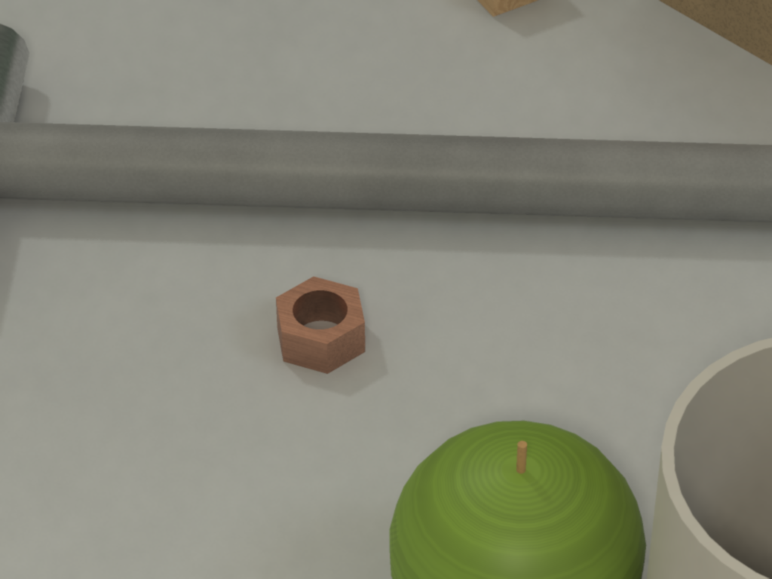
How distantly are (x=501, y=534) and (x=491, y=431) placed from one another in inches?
1.40

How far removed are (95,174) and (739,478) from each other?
24.8 cm

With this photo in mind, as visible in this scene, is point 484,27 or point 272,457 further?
point 484,27

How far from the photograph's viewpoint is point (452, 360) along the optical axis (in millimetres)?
783

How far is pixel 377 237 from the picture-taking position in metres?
0.821

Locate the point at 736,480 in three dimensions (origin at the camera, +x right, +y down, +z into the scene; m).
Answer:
(0.094, 0.051, 0.680)

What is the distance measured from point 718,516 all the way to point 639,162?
0.160 meters

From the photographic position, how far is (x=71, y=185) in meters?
0.818

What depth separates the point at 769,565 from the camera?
2.337 feet

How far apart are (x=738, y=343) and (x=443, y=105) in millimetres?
144

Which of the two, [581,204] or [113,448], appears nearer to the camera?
[113,448]

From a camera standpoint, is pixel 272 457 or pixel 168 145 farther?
pixel 168 145

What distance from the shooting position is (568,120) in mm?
862

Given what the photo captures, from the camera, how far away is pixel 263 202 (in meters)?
0.820

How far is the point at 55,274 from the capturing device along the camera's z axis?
810 mm

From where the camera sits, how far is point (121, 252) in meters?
0.817

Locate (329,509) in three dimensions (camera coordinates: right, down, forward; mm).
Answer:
(-16, 64, 741)
